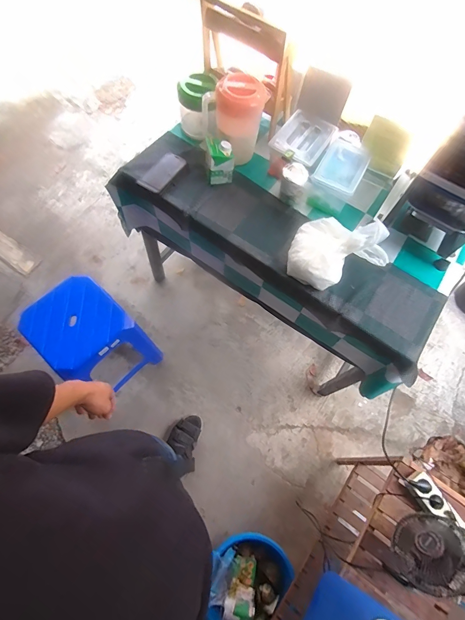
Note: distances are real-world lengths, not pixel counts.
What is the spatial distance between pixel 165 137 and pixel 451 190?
0.82 meters

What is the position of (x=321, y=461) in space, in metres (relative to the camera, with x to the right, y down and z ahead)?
(0.358, 0.608, 1.336)

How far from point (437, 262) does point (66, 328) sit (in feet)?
3.72

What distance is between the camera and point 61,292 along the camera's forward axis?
107.0cm

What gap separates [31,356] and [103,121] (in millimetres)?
1338

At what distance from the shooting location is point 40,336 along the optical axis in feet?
3.39

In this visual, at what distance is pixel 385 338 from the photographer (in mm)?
862

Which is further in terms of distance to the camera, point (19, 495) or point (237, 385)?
point (237, 385)

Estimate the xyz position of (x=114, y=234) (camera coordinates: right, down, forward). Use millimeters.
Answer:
(-584, -374, 1643)

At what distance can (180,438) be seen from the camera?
1280mm

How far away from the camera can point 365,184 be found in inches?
41.27

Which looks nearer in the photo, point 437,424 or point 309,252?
point 309,252

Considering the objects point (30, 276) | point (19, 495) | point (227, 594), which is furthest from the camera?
point (30, 276)

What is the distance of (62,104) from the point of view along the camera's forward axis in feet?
6.05

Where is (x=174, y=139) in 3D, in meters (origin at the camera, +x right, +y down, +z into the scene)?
(-0.186, -0.547, 1.068)

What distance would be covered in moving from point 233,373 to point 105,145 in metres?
1.40

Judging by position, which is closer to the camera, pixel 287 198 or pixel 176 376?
pixel 287 198

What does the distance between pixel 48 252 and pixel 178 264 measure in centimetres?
63.3

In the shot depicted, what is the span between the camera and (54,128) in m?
1.79

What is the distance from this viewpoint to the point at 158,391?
55.19 inches

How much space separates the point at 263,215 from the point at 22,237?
127.1cm

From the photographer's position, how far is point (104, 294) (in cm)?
108.8

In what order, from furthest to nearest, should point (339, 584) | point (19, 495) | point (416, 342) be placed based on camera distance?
1. point (416, 342)
2. point (339, 584)
3. point (19, 495)
